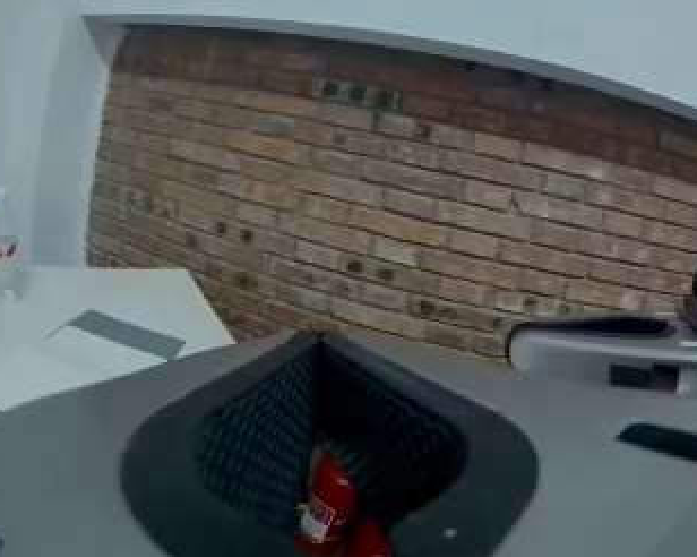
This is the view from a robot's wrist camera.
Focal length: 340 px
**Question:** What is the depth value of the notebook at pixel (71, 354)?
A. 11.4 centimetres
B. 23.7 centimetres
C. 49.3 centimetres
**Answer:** C

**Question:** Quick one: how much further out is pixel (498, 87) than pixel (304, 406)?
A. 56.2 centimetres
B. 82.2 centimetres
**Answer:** A

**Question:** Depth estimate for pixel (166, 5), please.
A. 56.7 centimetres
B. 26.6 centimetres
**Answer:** A

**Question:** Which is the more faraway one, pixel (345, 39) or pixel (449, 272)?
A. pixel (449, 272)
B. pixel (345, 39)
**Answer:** A

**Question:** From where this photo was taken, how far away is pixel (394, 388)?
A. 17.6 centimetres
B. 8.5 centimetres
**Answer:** B

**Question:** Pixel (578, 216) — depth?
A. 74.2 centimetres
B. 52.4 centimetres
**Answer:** A

